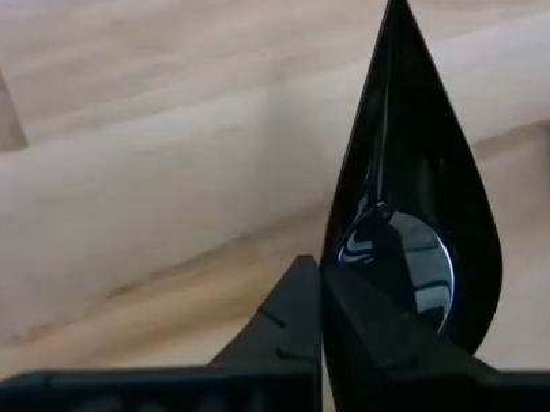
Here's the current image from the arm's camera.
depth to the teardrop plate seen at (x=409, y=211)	4.1 inches
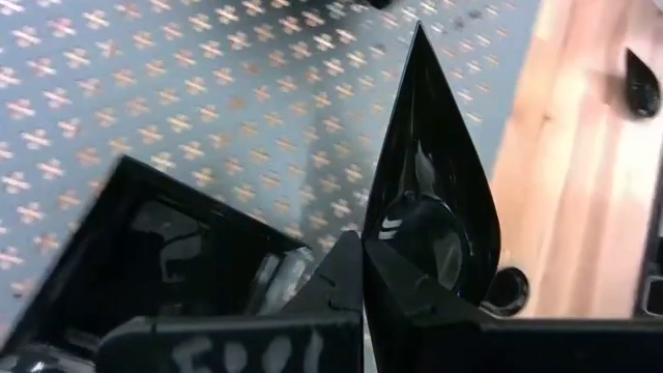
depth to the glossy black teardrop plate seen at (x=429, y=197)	4.7 inches
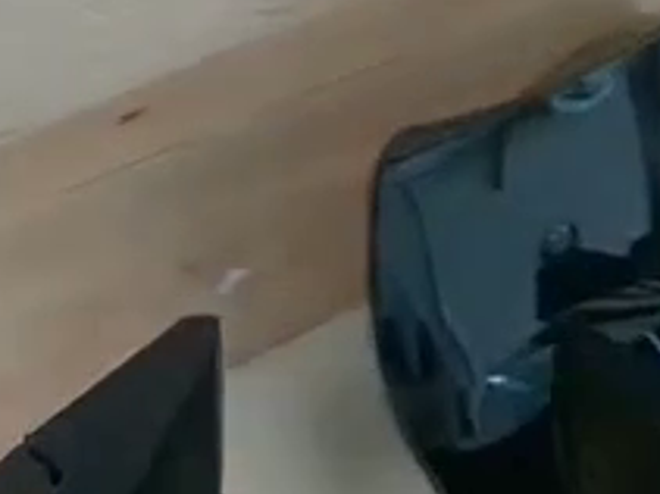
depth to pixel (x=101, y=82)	4.8 inches
